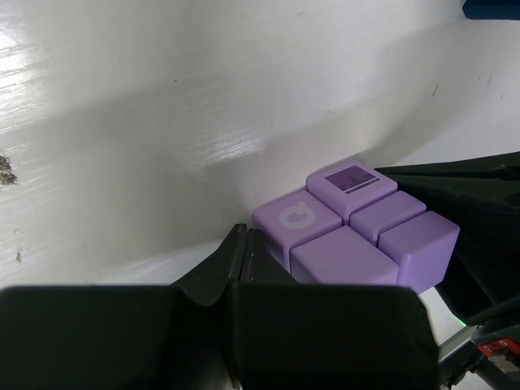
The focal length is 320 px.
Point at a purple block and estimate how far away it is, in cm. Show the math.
Position in the image: (340, 257)
Opposite edges: (291, 254), (386, 255)
Size in pixels = sqrt((386 - 291)**2 + (255 - 254)**2) = 95 px
Real size ~ 3.6 cm
Distance = focal length * real size / size in pixels = 320 * 3.6 / 95 = 12.1 cm
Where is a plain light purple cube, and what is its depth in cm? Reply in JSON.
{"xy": [421, 244], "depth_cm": 11.9}
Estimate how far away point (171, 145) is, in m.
0.12
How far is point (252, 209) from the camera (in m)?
0.15
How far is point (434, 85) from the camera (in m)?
0.17
